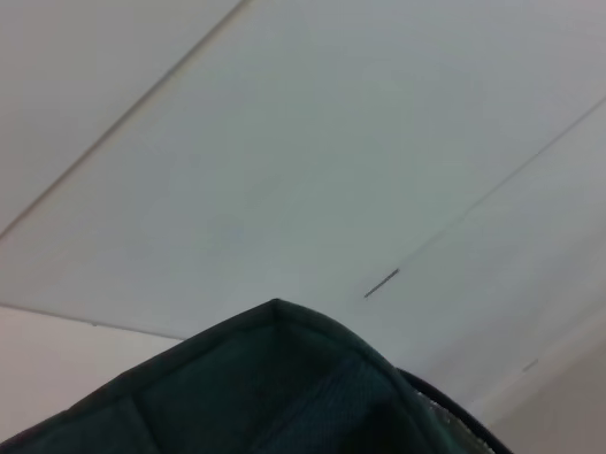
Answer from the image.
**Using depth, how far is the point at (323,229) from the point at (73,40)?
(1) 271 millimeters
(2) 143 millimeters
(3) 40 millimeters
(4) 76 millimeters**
(1)

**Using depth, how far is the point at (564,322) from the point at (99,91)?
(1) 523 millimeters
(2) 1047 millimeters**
(2)

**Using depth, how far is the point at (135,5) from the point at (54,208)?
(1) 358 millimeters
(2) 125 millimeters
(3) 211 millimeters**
(2)

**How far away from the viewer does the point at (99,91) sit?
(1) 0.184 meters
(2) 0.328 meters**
(2)

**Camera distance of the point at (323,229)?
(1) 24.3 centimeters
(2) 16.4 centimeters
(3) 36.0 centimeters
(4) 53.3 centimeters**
(4)

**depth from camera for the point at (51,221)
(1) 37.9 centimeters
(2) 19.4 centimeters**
(1)

